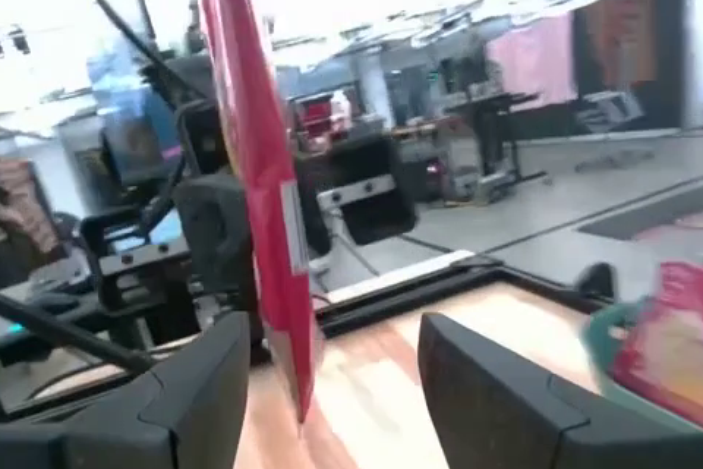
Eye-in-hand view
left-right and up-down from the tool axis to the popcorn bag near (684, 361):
right by 25 centimetres and down by 12 centimetres
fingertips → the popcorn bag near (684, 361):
32 centimetres
